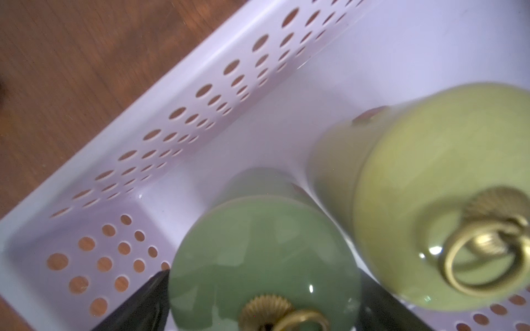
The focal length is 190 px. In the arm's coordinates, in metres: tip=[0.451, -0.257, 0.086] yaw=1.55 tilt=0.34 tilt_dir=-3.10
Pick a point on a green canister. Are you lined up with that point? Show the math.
Green canister: pixel (258, 246)
Going straight down, the gripper lands at: (262, 221)
Error right in the picture: about -0.001 m
Error up in the picture: about 0.028 m (as if seen from straight overhead; perspective puts the point's pixel below the landing spot)
Picture right, in the arm's axes = (cos(yaw), sin(yaw)) = (cos(1.55), sin(1.55)) = (0.021, 1.000)
Picture up, in the arm's axes = (-sin(yaw), cos(yaw)) = (-1.000, 0.021)
Move = error right * picture right + error up * picture up = -0.001 * (0.021, 1.000) + 0.028 * (-1.000, 0.021) = (-0.028, 0.000) m
New position = tip + move = (0.451, -0.257) + (-0.028, 0.000) = (0.423, -0.257) m
Length of the move = sqrt((-0.028)^2 + 0.000^2) = 0.028 m
Lined up (within 0.02 m)? 0.028 >= 0.02, so no
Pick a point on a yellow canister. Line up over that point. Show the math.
Yellow canister: pixel (430, 171)
Going straight down, the gripper lands at: (262, 221)
Error right in the picture: about 0.057 m
Error up in the picture: about 0.054 m
Picture right, in the arm's axes = (cos(yaw), sin(yaw)) = (cos(1.55), sin(1.55)) = (0.021, 1.000)
Picture up, in the arm's axes = (-sin(yaw), cos(yaw)) = (-1.000, 0.021)
Move = error right * picture right + error up * picture up = 0.057 * (0.021, 1.000) + 0.054 * (-1.000, 0.021) = (-0.053, 0.058) m
New position = tip + move = (0.451, -0.257) + (-0.053, 0.058) = (0.398, -0.199) m
Length of the move = sqrt((-0.053)^2 + 0.058^2) = 0.079 m
Lined up already (within 0.02 m)? 0.079 >= 0.02, so no
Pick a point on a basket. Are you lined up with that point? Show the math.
Basket: pixel (172, 114)
Going straight down, the gripper lands at: (262, 221)
Error right in the picture: about -0.040 m
Error up in the picture: about 0.075 m
Picture right, in the arm's axes = (cos(yaw), sin(yaw)) = (cos(1.55), sin(1.55)) = (0.021, 1.000)
Picture up, in the arm's axes = (-sin(yaw), cos(yaw)) = (-1.000, 0.021)
Move = error right * picture right + error up * picture up = -0.040 * (0.021, 1.000) + 0.075 * (-1.000, 0.021) = (-0.076, -0.038) m
New position = tip + move = (0.451, -0.257) + (-0.076, -0.038) = (0.375, -0.295) m
Length of the move = sqrt((-0.076)^2 + (-0.038)^2) = 0.085 m
Lined up (within 0.02 m)? 0.085 >= 0.02, so no
